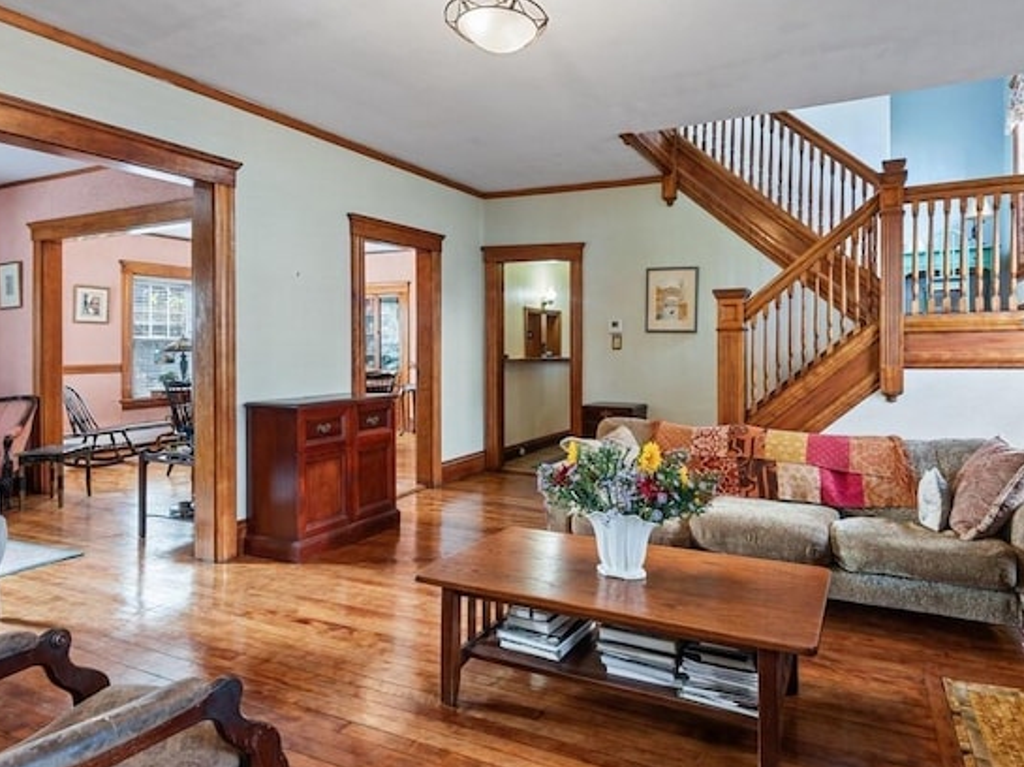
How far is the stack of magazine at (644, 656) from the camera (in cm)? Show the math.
Opposite edges: (595, 646), (680, 664)
Actual size ≈ 28.4 cm
Apparent size = √((680 - 595)² + (664 - 646)²) = 87 px
Focal length ≈ 680 px
Distance from the camera = focal length · actual size / apparent size = 680 · 28.4 / 87 = 222.0 cm
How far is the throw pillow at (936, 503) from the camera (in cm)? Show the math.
Opposite edges: (936, 466), (936, 532)
Actual size ≈ 31.4 cm
Apparent size = 532 - 466 = 66 px
Distance from the camera = focal length · actual size / apparent size = 680 · 31.4 / 66 = 323.5 cm
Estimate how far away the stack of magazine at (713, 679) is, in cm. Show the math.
Opposite edges: (679, 666), (758, 686)
Actual size ≈ 25.3 cm
Apparent size = √((758 - 679)² + (686 - 666)²) = 81 px
Distance from the camera = focal length · actual size / apparent size = 680 · 25.3 / 81 = 212.4 cm
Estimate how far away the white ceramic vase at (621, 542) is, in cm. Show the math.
Opposite edges: (621, 513), (621, 580)
Actual size ≈ 22.4 cm
Apparent size = 580 - 513 = 67 px
Distance from the camera = focal length · actual size / apparent size = 680 · 22.4 / 67 = 227.3 cm
